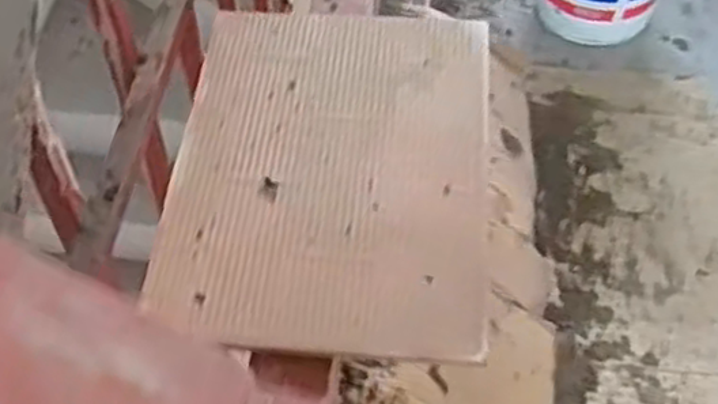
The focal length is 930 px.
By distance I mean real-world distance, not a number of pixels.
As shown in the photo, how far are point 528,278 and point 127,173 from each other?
109.4cm

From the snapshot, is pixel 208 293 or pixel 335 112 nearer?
pixel 208 293

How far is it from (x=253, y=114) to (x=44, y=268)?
422 millimetres

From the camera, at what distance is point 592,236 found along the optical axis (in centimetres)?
178.2

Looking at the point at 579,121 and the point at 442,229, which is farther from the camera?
the point at 579,121

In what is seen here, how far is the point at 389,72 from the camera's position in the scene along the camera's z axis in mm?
677

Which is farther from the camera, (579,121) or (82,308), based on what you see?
(579,121)

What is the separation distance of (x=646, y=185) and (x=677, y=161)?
0.292 feet

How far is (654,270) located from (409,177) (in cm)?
118.6

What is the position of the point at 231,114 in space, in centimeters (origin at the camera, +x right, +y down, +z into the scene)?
(-9.0, -6.2, 65.2)

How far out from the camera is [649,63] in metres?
2.06

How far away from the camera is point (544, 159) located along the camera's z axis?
192.9cm

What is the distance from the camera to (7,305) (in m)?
0.23

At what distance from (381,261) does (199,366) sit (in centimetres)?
31.4

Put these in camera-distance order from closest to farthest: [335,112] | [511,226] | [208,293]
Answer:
[208,293] < [335,112] < [511,226]

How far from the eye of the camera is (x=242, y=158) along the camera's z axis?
627mm

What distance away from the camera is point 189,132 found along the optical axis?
646 millimetres

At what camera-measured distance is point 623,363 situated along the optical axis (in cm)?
157.7

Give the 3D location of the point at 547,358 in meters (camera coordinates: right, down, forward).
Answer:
(0.320, 0.266, 1.583)

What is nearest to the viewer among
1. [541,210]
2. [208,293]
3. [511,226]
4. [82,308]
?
[82,308]

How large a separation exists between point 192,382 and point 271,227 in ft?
1.10

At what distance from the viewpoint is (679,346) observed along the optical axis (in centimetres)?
162.0

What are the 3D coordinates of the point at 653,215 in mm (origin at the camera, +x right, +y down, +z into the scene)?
(564, 26, 1785)
